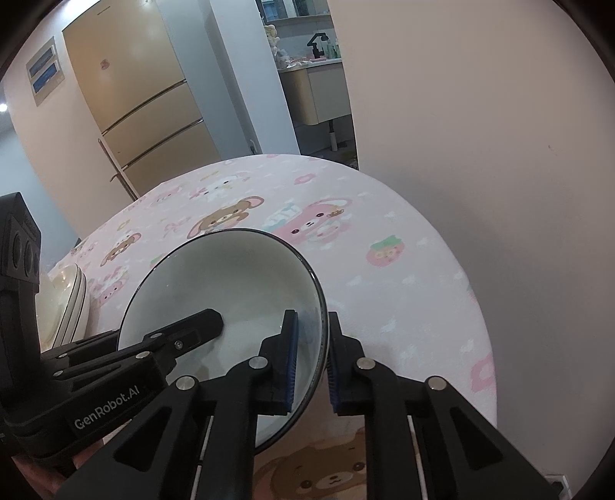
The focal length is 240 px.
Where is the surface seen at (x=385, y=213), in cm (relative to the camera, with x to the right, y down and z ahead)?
(7.3, -4.0, 20.6)

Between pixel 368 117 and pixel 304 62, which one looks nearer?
pixel 368 117

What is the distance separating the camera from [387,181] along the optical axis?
1.384 feet

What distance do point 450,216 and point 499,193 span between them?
10.5cm

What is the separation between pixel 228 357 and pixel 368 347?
0.087 m

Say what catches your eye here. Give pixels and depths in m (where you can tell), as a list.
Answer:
- plain wall (499,154)
- round table (423,277): 0.154 m
- tall gold fridge (145,96): 0.750 m

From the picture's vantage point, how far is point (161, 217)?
0.316m

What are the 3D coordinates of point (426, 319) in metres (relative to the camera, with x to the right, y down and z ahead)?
(0.077, 0.040, 0.133)

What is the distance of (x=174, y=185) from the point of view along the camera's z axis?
0.391 meters

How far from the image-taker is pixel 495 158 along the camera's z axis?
0.613ft

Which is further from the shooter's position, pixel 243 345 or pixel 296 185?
pixel 296 185

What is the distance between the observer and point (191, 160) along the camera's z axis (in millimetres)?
1089

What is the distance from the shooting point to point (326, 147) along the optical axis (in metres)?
1.942

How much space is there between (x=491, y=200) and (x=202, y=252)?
0.315 metres

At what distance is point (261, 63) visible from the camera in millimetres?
957

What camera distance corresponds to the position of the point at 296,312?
0.373 feet

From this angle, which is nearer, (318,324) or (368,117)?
(318,324)

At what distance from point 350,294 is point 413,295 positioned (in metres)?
0.044
